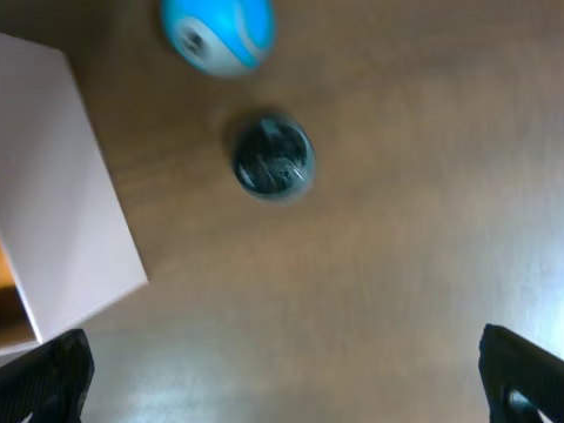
farther of point [149, 250] and point [322, 34]: Point [149, 250]
point [472, 38] depth (from camera): 0.222 m
point [461, 268] depth estimate: 0.247 m
camera range to point [450, 58]: 0.226 m
point [101, 122] depth value: 0.288 m
point [215, 31] depth value: 0.201 m
spatial distance point [322, 34] to point [450, 58]: 0.079 m
